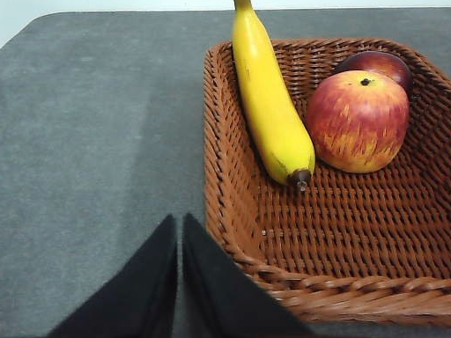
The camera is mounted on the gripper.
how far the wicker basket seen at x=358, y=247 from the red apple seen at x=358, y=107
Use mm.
I'd say 93 mm.

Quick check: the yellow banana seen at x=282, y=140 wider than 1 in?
yes

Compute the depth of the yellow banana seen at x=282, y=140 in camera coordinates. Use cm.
The depth is 27 cm.

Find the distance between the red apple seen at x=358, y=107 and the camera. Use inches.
Around 11 in.

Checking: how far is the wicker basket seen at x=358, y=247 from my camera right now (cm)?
About 25 cm from the camera.

